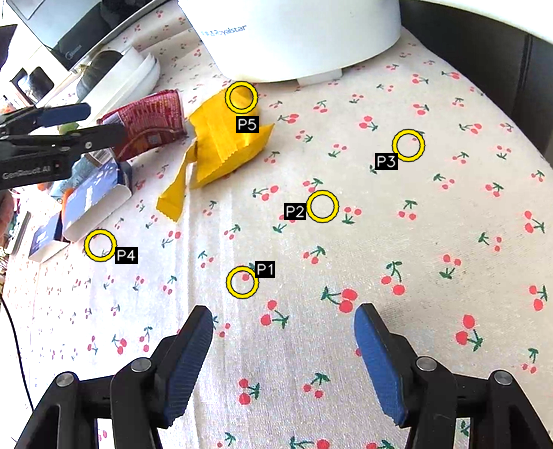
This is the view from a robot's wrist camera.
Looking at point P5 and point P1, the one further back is point P5.
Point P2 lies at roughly one hundred forty-six millimetres from the camera.
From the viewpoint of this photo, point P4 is two hundred fifteen millimetres away.
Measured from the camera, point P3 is one hundred forty-six millimetres away.
